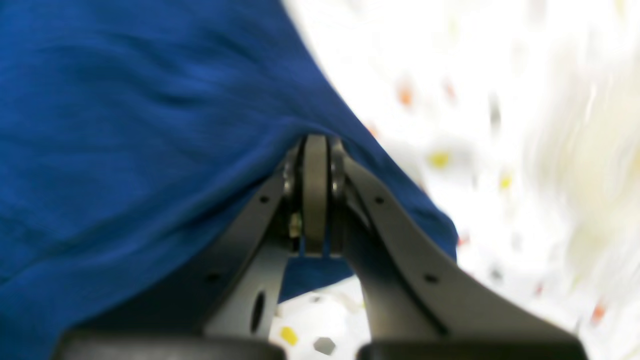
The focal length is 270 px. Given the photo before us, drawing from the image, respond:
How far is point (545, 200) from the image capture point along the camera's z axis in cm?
13.3

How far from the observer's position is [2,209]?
17.2 centimetres

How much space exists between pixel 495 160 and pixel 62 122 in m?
0.231

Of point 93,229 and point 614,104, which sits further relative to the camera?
point 93,229

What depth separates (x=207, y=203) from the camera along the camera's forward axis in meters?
0.145

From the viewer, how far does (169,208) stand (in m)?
0.147

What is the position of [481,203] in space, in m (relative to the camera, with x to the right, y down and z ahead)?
(0.081, 0.012, 0.138)

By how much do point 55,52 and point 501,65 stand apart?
218 millimetres

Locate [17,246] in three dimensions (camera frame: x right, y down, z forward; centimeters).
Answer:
(-19.6, 4.3, 17.4)

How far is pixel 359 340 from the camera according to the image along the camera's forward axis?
0.167 m

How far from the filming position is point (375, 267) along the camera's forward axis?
0.245 feet

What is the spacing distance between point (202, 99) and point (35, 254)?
0.504ft

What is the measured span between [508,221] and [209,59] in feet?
0.551

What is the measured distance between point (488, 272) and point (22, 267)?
0.279 metres

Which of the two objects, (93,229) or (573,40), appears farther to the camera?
(93,229)

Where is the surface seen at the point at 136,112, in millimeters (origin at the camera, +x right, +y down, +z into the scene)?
(-99, -36, 146)

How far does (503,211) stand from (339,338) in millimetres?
119

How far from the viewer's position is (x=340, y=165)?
0.097 m

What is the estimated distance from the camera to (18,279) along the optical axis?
16.9 centimetres

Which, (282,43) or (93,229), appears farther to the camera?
(93,229)

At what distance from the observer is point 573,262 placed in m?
0.139
